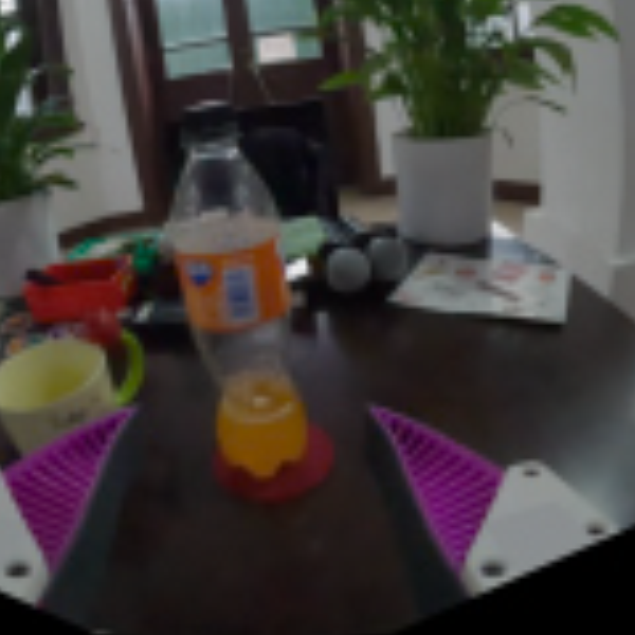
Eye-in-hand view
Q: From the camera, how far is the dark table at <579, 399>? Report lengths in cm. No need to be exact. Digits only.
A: 34
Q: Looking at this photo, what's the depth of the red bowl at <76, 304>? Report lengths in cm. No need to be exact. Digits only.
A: 54
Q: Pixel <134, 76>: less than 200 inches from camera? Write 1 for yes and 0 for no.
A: 1
